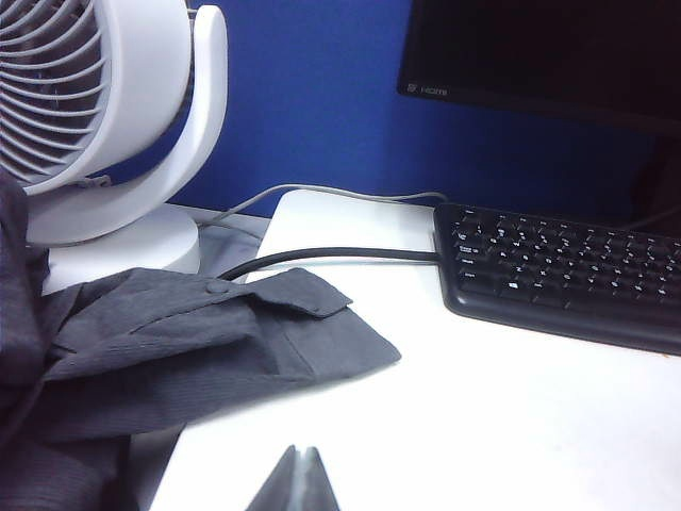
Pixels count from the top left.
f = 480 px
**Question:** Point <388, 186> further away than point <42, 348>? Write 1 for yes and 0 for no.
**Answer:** 1

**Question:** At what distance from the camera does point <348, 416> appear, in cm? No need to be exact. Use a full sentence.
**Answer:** From the lens, point <348, 416> is about 25 centimeters away.

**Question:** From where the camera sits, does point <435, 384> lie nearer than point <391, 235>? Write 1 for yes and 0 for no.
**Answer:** 1

